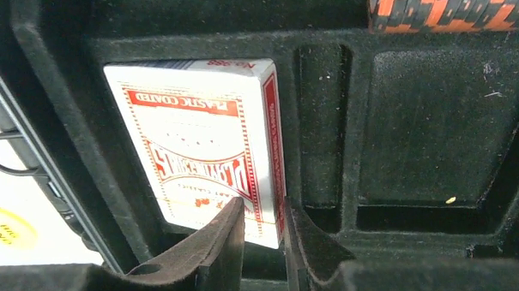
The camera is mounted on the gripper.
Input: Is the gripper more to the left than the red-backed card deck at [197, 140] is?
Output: no
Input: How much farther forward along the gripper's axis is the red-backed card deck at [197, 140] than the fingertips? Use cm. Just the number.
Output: 1.4
